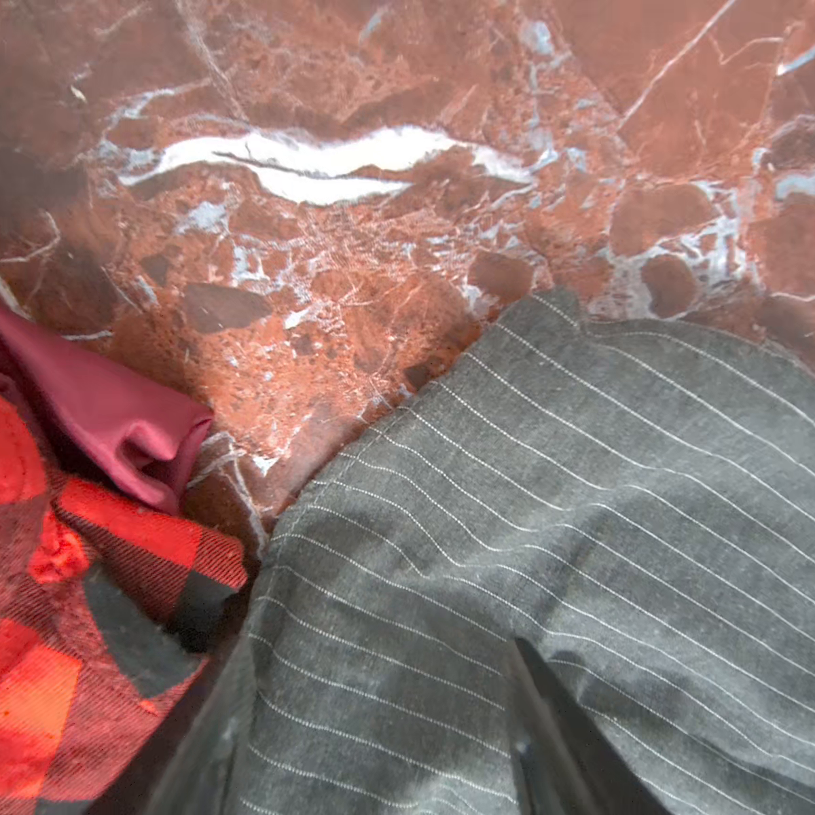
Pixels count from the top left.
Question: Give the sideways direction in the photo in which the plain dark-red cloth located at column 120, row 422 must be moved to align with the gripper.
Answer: right

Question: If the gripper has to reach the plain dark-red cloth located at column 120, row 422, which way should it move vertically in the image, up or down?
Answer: up

